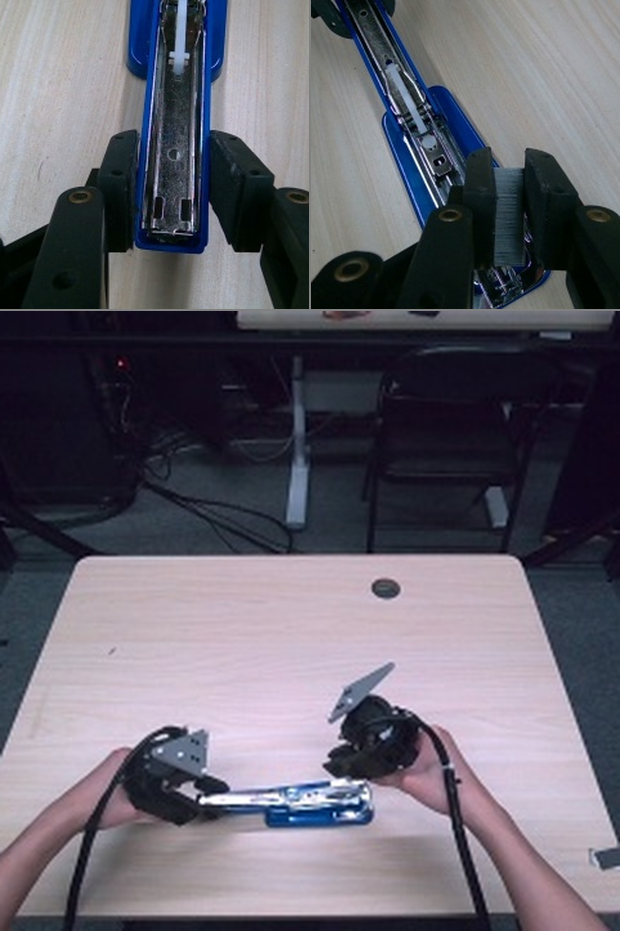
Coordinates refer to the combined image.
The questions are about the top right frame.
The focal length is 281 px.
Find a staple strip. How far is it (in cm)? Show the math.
Position in the image: (508, 215)
Edges: (509, 167), (509, 264)
Span in pixels = 264 - 167 = 97 px
Actual span ≈ 3.4 cm
Distance from the camera = focal length · actual span / span in pixels = 281 · 3.4 / 97 = 9.8 cm
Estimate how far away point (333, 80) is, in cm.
20.3
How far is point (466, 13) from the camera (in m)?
0.207
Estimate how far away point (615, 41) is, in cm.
18.8
